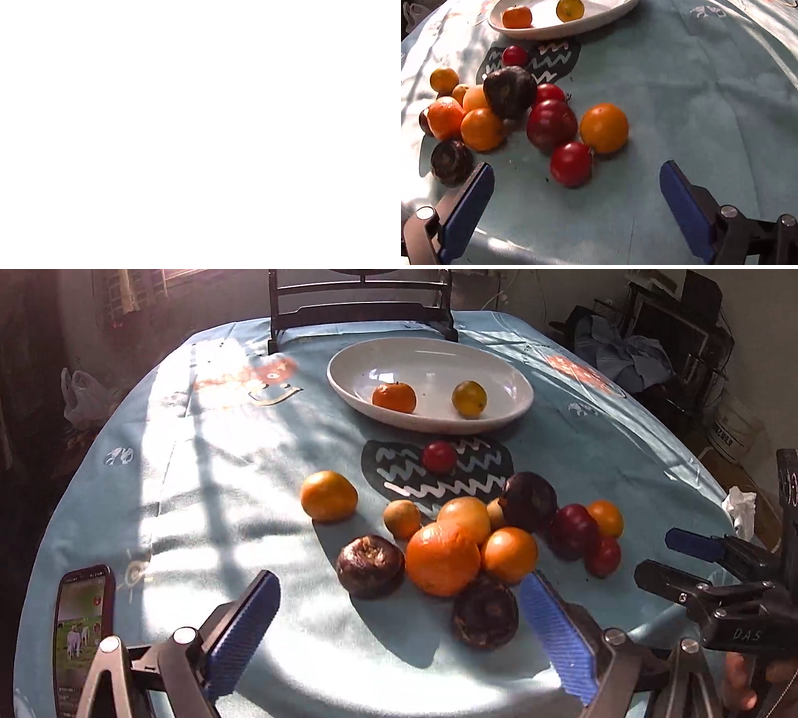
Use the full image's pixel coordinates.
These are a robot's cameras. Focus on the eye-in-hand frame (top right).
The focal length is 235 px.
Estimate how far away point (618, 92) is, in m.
0.214
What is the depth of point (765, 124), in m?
0.144
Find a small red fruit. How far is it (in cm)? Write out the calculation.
Location: (571, 163)
Edges: (550, 164), (592, 164)
Apparent span = 592 - 550 = 42 px
Physical span ≈ 2.9 cm
Distance from the camera = focal length * physical span / apparent span = 235 * 2.9 / 42 = 16.2 cm
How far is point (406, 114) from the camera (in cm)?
27.6
